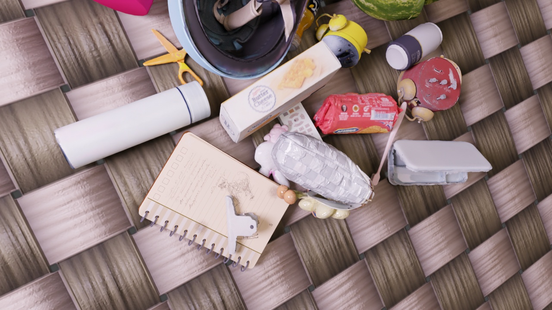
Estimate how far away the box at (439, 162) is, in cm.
82.1
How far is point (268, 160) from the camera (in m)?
0.704
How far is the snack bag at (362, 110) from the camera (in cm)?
77.0
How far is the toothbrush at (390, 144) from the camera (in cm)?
80.6
